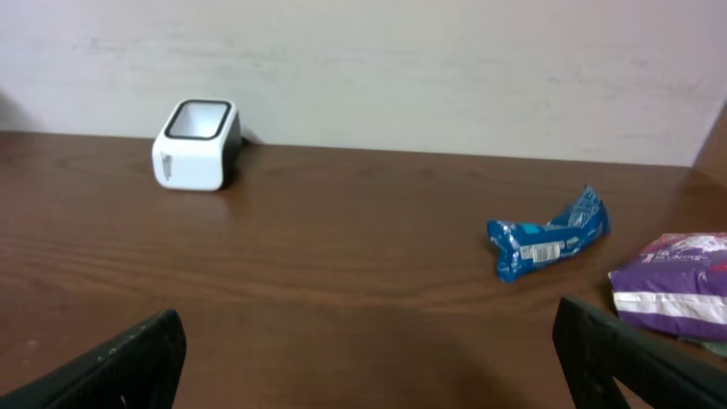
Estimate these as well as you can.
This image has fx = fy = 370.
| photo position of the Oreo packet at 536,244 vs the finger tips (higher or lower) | Higher |
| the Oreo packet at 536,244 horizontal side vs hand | Right |
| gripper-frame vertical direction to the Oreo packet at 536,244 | Down |
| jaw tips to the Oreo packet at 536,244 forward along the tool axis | 24.1 centimeters |
